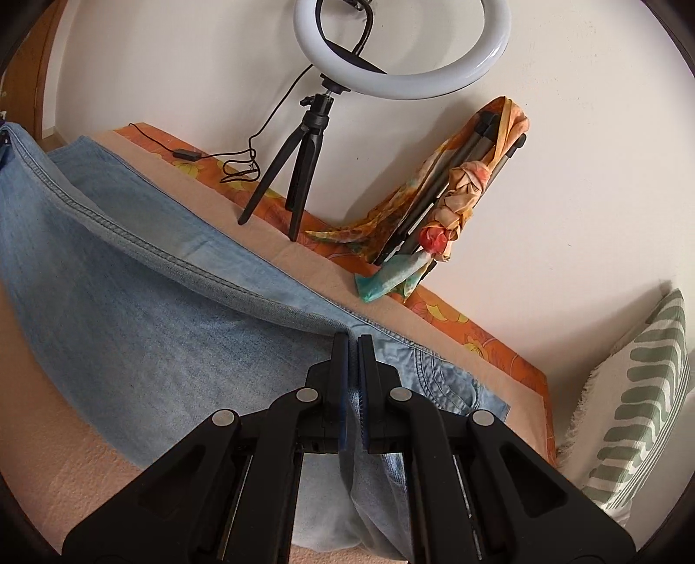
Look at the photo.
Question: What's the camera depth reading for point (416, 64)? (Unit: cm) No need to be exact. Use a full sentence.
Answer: The z-distance from the camera to point (416, 64) is 28cm.

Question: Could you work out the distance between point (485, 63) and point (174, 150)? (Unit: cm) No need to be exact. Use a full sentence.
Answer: distance from point (485, 63) to point (174, 150) is roughly 54cm

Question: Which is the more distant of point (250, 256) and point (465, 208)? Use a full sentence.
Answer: Of point (250, 256) and point (465, 208), the one with the larger depth is point (250, 256).

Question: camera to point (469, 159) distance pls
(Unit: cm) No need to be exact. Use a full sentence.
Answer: The picture puts point (469, 159) at a depth of 28cm.

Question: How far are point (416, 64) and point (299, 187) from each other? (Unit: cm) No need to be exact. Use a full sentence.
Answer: The actual distance between point (416, 64) and point (299, 187) is close to 25cm.

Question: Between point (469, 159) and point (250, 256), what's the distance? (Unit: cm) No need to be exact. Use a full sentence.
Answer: The actual distance between point (469, 159) and point (250, 256) is close to 30cm.

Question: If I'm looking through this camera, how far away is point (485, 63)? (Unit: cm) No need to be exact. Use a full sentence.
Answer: The picture puts point (485, 63) at a depth of 19cm.

